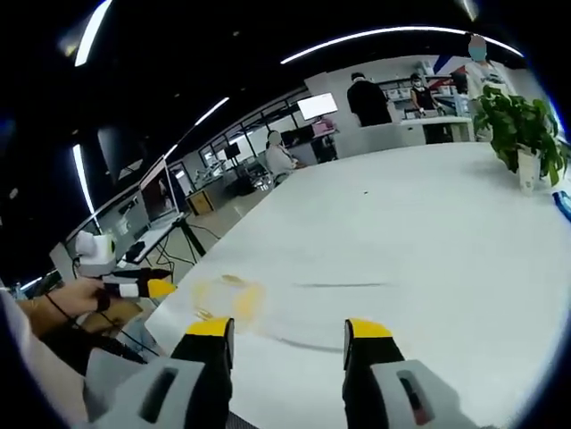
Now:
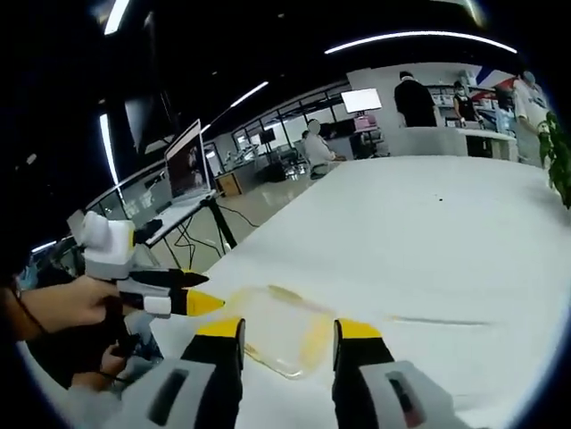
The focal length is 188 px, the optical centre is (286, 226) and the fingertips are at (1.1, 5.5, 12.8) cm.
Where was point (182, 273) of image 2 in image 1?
[150, 269]
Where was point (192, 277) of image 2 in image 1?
[158, 272]
